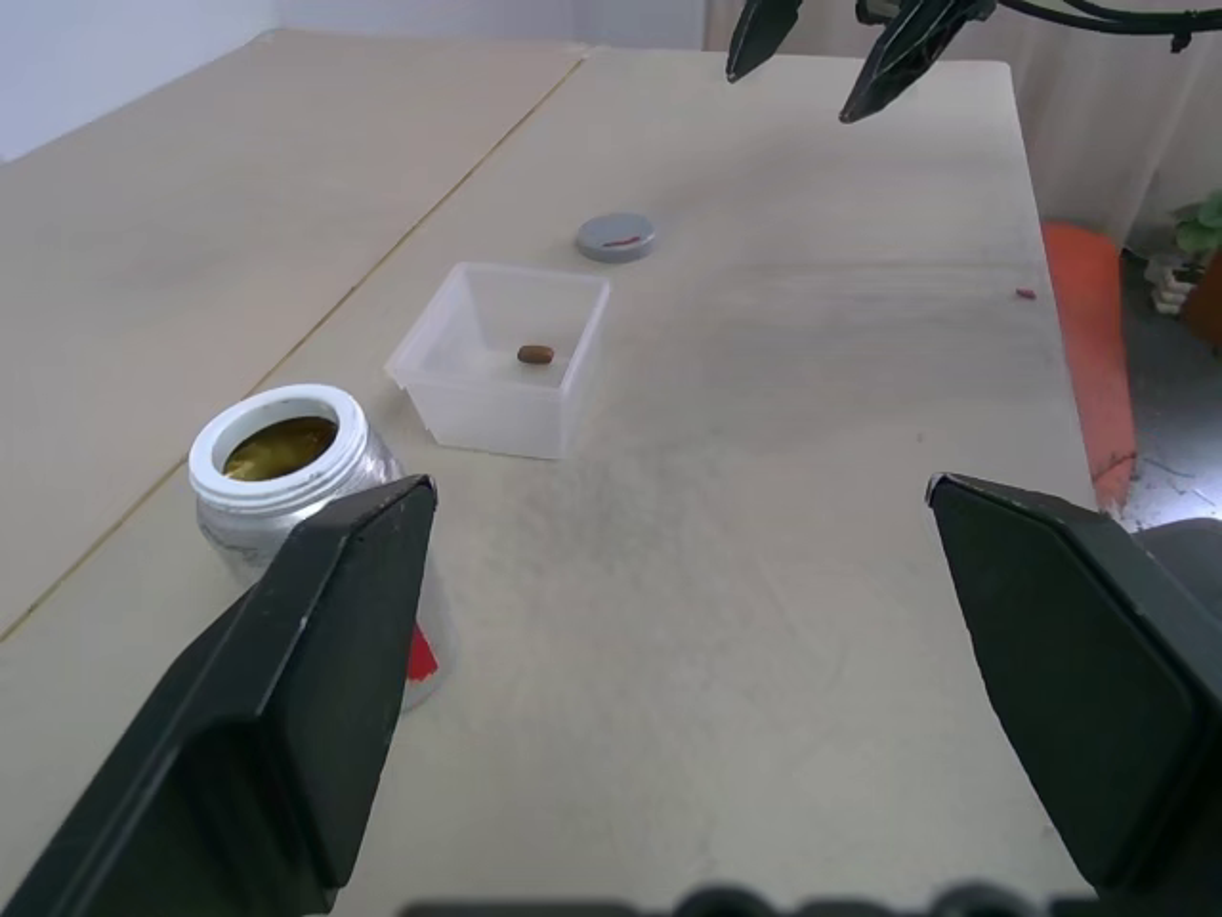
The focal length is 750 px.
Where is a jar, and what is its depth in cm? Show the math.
Location: (249, 516)
Edge pixels: (199, 526), (359, 409)
Apparent span = √((359 − 199)² + (526 − 409)²) = 198 px
Actual span ≈ 5.2 cm
Depth = focal length × actual span / apparent span = 750 × 5.2 / 198 = 19.7 cm
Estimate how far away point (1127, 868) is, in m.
0.066
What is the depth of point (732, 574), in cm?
27.9
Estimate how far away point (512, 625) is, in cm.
26.7
